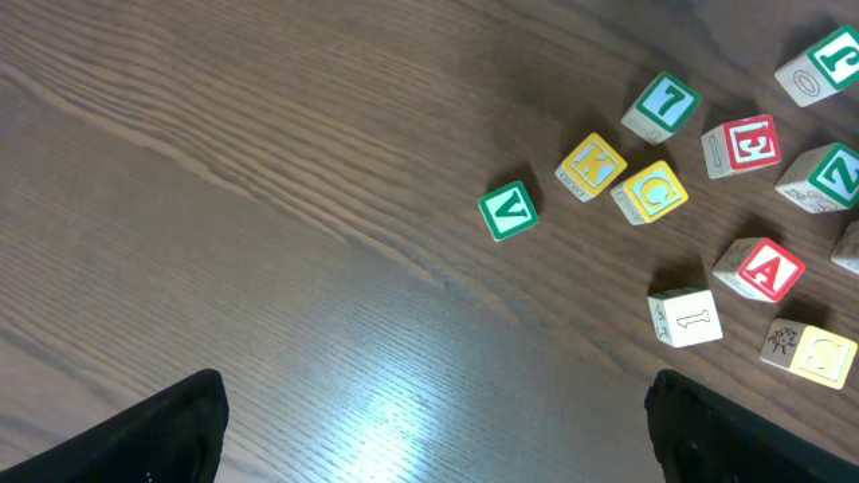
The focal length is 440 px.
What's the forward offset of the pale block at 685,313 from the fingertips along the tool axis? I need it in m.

0.149 metres

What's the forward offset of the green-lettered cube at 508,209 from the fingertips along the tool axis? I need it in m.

0.190 metres

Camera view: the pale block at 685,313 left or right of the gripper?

right

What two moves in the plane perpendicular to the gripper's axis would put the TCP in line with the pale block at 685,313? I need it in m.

0.155 metres to the right, then 0.083 metres down

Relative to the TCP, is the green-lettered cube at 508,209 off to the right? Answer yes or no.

yes

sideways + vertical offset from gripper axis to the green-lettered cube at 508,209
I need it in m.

0.049 metres to the right, then 0.032 metres down

